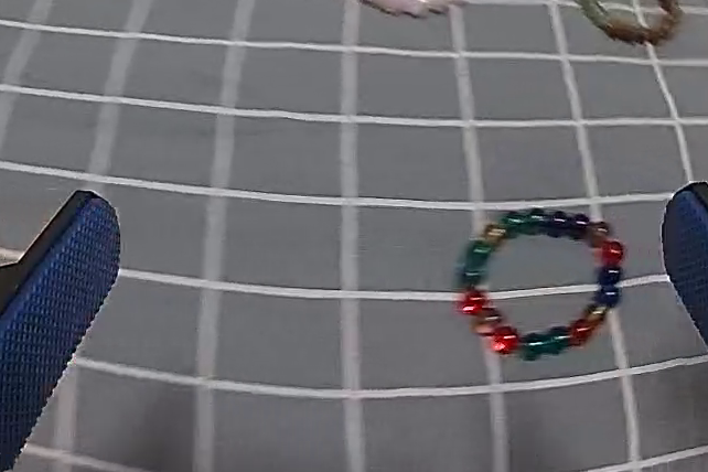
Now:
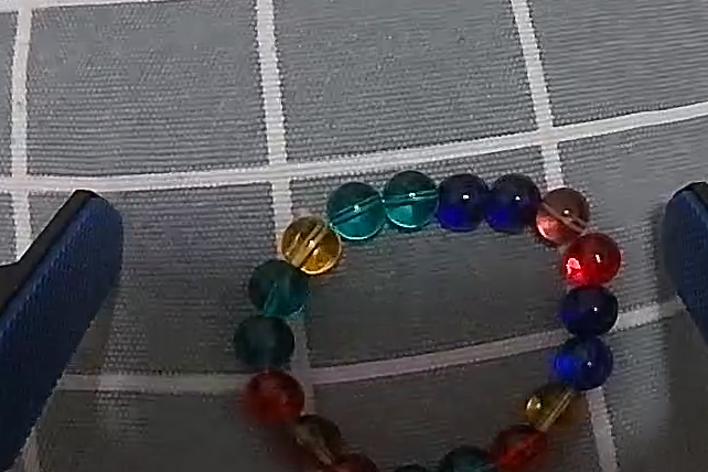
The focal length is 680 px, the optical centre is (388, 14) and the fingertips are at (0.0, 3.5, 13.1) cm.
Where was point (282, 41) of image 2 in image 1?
[479, 150]
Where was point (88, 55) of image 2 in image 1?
[384, 147]
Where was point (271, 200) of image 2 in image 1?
[472, 217]
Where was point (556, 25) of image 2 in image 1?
[600, 154]
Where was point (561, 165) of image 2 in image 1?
[600, 213]
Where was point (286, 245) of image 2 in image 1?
[484, 234]
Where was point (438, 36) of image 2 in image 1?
[546, 153]
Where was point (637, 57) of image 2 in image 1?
[638, 172]
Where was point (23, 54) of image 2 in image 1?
[350, 145]
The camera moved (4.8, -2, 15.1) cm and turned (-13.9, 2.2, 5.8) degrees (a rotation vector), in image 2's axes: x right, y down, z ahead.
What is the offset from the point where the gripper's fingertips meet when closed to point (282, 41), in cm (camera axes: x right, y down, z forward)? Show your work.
Same point in image 1: (479, 150)
Lens distortion: small
Without the rotation = (479, 150) rotated by (13.9, -2.2, -5.8) degrees = (456, -25)
Shift in x = 456 − 282 = 174 px
Pixels from centre = 456 − 388 = 68 px
Depth = (focal length × move right − pixels from centre × move ahead) / shift = (680 × 4.8 − 68 × 15.1) / 174 = (3264 − 1026.8) / 174 = 2237.2 / 174 = 12.9 cm
Right of the camera = (x − centre x) × depth / focal length = (282 − 388) × 12.9 / 680 = -2.0 cm
Down from the camera = (y − centre y) × depth / focal length = (41 − 14) × 12.9 / 680 = 0.5 cm
Offset = (right, down, depth) − fingertips = (-2.0, 0.5, 12.9) − (0.0, 3.5, 13.1) = (-2.0, -3.0, -0.2) cm
Would the fingertips close on that exact spot? no
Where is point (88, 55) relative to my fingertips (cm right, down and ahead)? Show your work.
Same point in image 1: (384, 147)
Lens distortion: too large to triangulate
Depth by eye ≈ 12.2 cm
Right of the camera ≈ -5.8 cm
Down from the camera ≈ 0.8 cm
Offset = (right, down, depth) − fingertips = (-5.8, 0.8, 12.2) − (0.0, 3.5, 13.1) = (-5.8, -2.7, -0.9) cm
Would the fingertips close on that exact spot? no
